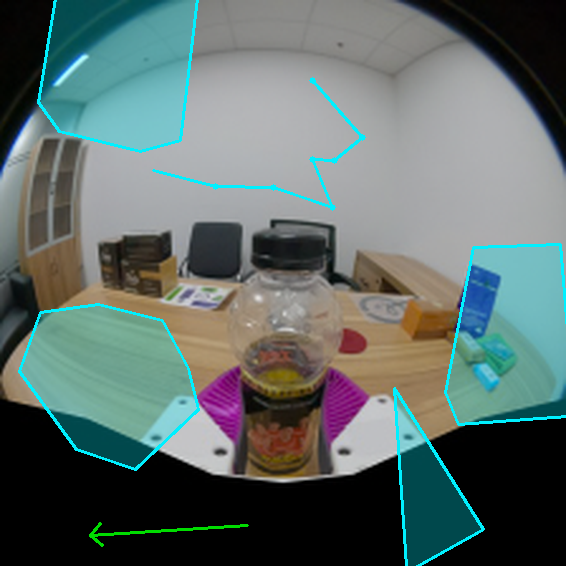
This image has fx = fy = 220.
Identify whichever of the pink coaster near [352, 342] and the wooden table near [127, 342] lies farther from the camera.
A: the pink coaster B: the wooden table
A
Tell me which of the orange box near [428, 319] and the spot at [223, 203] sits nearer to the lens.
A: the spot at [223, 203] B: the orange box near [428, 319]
B
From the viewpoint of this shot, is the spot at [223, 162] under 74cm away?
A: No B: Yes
A
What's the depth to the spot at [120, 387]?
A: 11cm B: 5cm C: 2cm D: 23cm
D
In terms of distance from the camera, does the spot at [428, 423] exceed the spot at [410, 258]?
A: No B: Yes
A
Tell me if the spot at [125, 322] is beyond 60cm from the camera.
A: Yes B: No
B
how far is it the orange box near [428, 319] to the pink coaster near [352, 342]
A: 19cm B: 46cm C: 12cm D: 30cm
A
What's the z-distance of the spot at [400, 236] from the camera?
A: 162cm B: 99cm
A
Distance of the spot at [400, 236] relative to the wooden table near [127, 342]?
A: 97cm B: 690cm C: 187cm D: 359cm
C
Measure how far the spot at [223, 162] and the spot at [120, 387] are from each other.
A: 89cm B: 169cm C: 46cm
B
